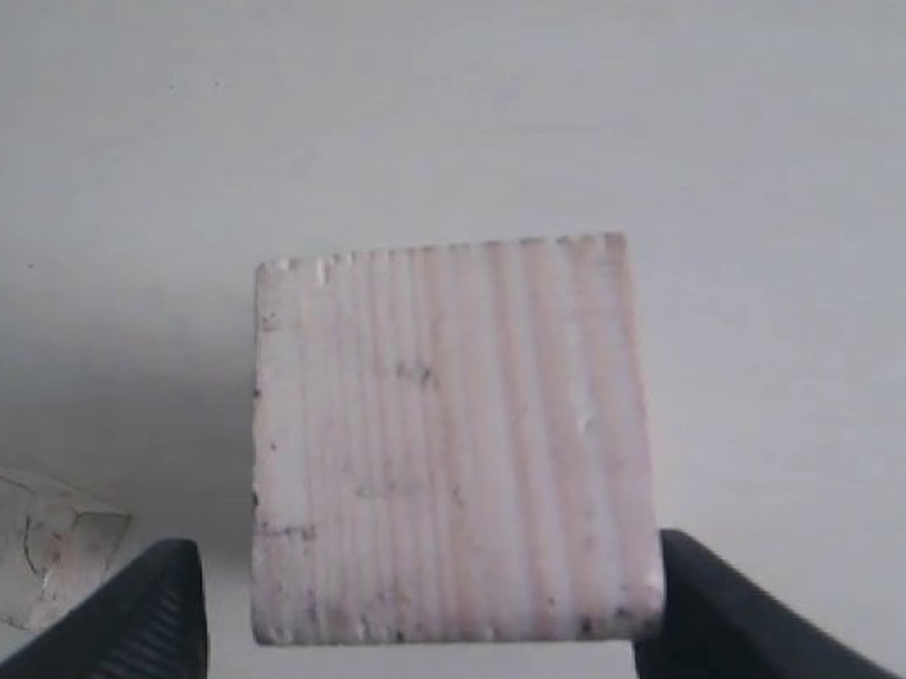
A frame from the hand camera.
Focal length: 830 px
Q: I'm about to grab the small cube at (455, 472). How wide is it? Round it. Say it as you would aloud.
A: five centimetres
Q: Camera-to-small cube at (455, 472) range? Round it. Say it as you would aloud.
A: ten centimetres
